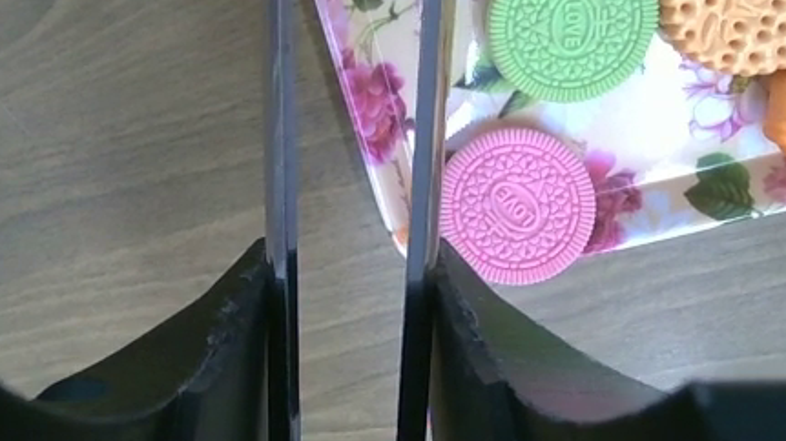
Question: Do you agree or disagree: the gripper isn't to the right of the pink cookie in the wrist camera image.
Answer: Agree.

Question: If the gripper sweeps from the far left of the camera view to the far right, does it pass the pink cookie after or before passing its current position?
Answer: After.

